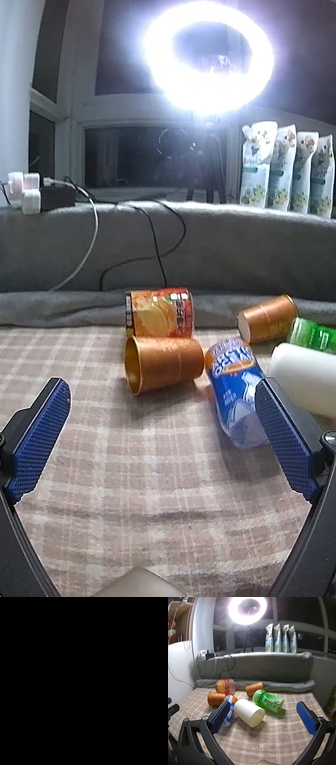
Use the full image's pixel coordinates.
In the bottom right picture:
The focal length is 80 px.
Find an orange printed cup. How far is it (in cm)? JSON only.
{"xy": [225, 687], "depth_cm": 36.3}
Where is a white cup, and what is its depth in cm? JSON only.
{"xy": [249, 712], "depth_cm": 21.3}
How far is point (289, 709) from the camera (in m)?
0.296
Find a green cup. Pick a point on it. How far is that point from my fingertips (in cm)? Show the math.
Where the fingertips would meet: pixel (263, 700), depth ≈ 12.9 cm
Green cup: pixel (269, 701), depth ≈ 28.0 cm
Ahead = object depth - fingertip depth = 28.0 - 12.9 = 15.1 cm
Right of the fingertips ≈ 2.2 cm
Down from the fingertips ≈ 4.7 cm
Distance = √(ahead² + right² + down²) = √(15.1² + 2.2² + 4.7²) = 16.0 cm
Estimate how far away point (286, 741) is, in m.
0.169
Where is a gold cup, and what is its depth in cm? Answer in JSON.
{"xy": [216, 699], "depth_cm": 29.5}
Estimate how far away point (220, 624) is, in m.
0.799
